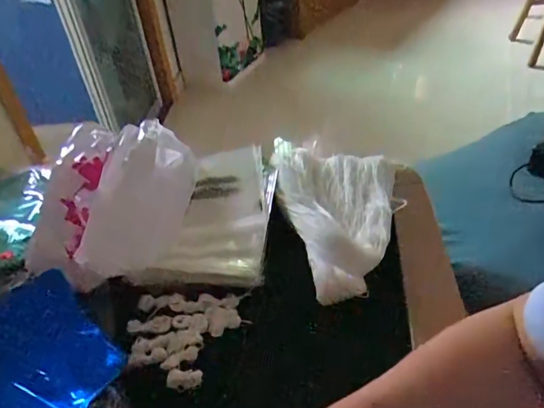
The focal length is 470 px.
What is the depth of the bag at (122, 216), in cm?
55.4
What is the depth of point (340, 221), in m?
0.544
